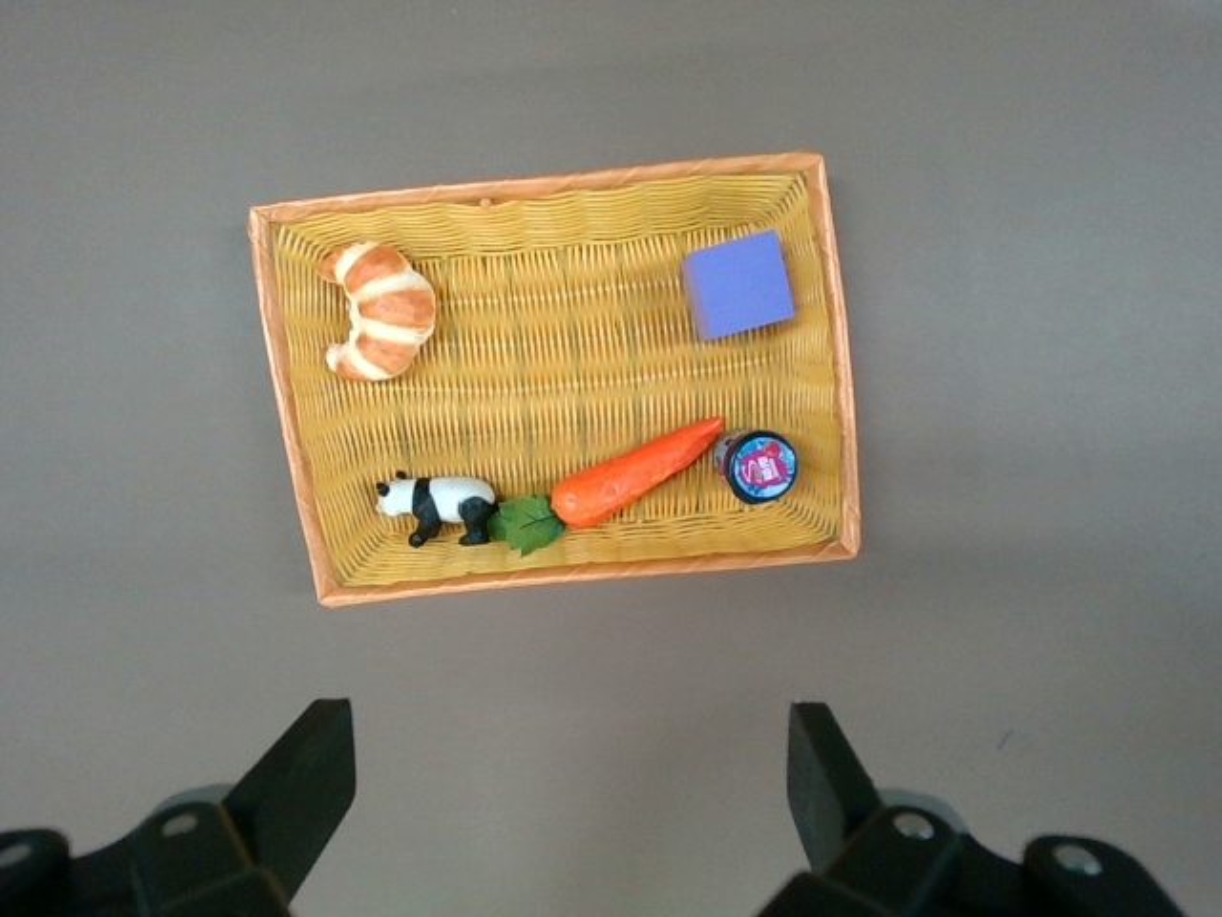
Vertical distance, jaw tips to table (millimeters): 425
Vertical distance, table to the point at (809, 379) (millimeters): 38
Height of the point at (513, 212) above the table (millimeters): 44
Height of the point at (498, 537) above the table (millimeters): 27
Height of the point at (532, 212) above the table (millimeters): 42
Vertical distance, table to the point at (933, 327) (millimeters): 0
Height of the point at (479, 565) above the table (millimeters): 47
